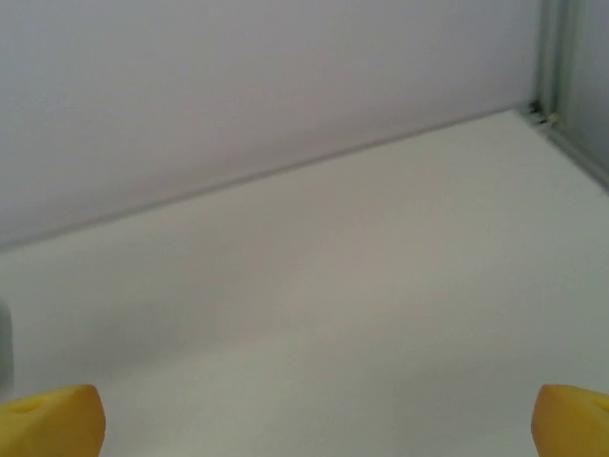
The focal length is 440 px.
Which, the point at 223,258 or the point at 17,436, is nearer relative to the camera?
the point at 17,436

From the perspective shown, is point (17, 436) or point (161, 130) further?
point (161, 130)

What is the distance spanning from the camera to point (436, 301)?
0.354 m

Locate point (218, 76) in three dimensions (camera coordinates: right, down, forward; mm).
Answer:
(-102, -181, 525)

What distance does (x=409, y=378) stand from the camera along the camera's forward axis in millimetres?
310

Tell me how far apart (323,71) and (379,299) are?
299 mm

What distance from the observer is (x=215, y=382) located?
1.164 ft

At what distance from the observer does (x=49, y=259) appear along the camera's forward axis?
0.574 m

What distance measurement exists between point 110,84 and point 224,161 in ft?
0.537

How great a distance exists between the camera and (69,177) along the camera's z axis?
1.963 feet

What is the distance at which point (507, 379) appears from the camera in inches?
11.27

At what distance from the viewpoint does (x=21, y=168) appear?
584 millimetres

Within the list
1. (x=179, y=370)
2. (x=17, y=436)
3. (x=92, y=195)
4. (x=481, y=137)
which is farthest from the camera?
(x=92, y=195)

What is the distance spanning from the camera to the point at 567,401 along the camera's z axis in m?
0.081

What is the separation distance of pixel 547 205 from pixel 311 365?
26.2 cm

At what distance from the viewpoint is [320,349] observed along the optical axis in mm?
351

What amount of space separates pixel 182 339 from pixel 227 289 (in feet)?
0.214

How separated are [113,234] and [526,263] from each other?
491 millimetres

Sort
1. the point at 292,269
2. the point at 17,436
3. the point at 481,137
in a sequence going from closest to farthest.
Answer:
the point at 17,436 → the point at 292,269 → the point at 481,137

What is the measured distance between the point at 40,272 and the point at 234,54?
36.4 centimetres

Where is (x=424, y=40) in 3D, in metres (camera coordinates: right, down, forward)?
(0.143, -0.223, 0.514)

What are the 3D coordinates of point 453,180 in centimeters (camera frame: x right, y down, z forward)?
(16.2, -5.2, 46.7)

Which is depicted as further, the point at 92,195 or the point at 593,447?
the point at 92,195
